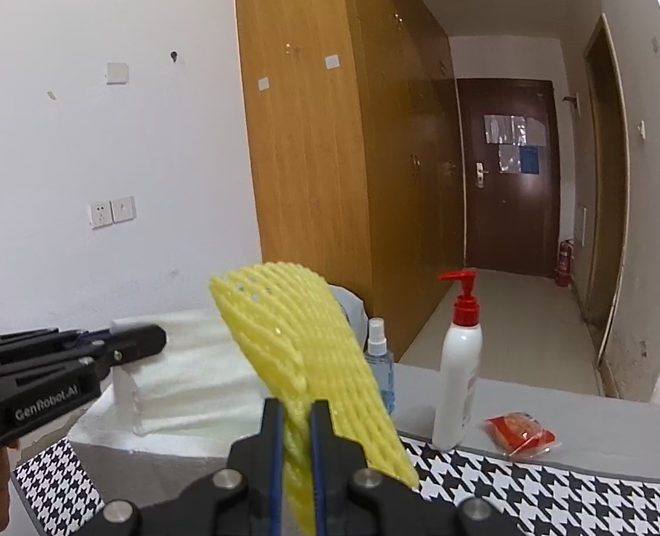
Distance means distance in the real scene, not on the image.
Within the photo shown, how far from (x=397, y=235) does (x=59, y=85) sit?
1.608 meters

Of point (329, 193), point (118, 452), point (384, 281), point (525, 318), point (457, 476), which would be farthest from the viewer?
point (525, 318)

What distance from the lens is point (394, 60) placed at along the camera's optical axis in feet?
5.535

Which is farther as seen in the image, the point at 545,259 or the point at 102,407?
the point at 545,259

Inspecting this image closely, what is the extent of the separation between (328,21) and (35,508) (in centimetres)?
172.9

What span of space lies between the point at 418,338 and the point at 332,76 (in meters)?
1.638

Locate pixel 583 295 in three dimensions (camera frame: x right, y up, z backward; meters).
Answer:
(2.088, -0.140, -2.396)

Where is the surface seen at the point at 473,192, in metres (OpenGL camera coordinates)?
(1.521, 0.833, -3.531)

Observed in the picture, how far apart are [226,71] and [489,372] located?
203.7cm

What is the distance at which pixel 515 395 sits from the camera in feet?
1.434

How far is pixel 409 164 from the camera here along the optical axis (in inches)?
74.90

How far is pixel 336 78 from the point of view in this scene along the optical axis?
1.343m

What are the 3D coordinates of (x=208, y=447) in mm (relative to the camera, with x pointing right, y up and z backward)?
(-66, -97, -170)

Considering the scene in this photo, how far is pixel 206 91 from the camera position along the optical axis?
1375 millimetres

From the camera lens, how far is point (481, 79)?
3.138 metres

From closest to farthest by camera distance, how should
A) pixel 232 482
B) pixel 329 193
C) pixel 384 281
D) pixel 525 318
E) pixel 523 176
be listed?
pixel 232 482 → pixel 329 193 → pixel 384 281 → pixel 525 318 → pixel 523 176

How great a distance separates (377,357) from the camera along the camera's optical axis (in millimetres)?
412

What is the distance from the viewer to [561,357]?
6.021ft

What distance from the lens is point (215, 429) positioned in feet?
0.614

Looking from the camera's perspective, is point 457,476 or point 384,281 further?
point 384,281

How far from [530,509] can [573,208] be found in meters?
3.686

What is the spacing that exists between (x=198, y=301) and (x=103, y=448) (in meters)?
1.353

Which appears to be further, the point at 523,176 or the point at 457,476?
the point at 523,176
